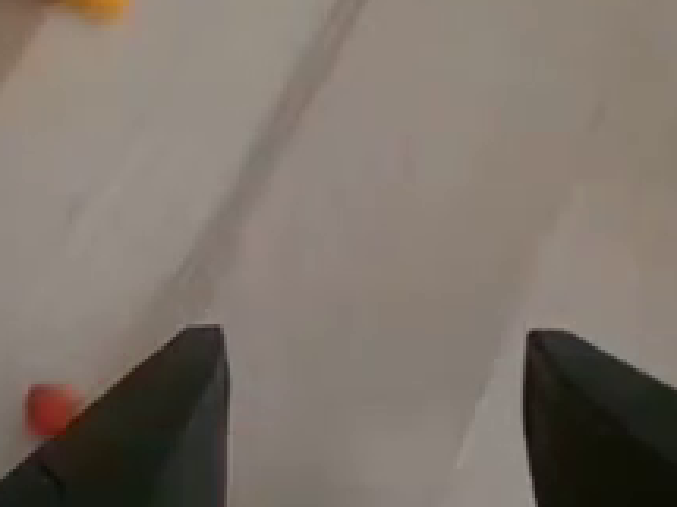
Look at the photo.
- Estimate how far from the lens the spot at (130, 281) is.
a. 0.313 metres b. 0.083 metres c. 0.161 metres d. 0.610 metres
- c.
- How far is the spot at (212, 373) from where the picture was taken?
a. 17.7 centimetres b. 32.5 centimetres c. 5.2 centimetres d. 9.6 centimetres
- d.
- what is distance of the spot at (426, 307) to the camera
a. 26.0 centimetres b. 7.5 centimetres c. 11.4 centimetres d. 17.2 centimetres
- d.
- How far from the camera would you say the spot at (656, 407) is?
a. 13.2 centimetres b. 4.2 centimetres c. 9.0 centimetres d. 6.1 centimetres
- c.
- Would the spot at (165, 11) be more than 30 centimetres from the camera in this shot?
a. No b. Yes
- a.
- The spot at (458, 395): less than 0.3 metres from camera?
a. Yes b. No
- a.
